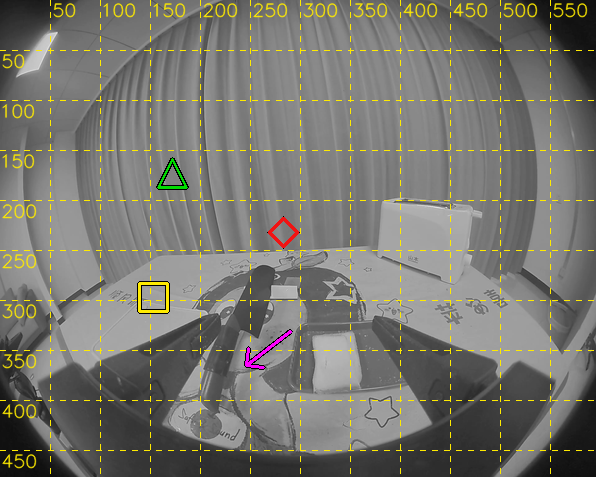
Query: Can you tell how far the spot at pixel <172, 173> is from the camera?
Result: 1.001 meters.
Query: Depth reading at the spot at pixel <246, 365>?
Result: 0.184 meters.
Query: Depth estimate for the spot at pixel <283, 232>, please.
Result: 1.052 meters.
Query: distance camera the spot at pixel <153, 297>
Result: 0.336 meters.
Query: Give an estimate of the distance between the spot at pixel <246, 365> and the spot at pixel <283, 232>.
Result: 0.895 meters.
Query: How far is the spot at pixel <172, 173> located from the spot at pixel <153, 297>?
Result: 1.098 meters.
